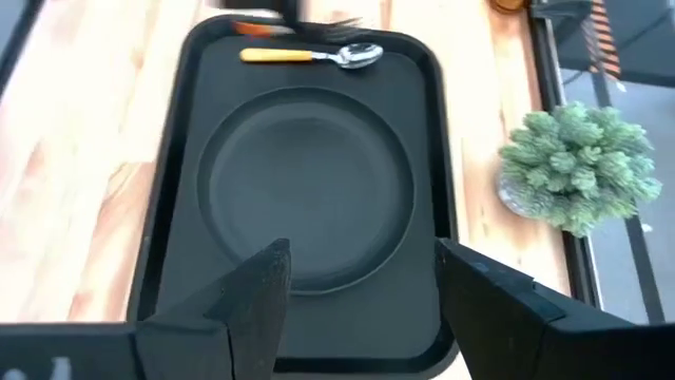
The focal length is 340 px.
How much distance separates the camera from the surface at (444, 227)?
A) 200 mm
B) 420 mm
B
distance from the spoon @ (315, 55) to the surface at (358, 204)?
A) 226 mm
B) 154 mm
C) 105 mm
A
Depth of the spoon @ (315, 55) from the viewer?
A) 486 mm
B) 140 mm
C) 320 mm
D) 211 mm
A
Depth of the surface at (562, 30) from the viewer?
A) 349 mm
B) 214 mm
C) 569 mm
C
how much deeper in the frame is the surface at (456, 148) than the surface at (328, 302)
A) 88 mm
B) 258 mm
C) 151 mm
A
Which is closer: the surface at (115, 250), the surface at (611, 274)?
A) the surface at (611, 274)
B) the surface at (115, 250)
B
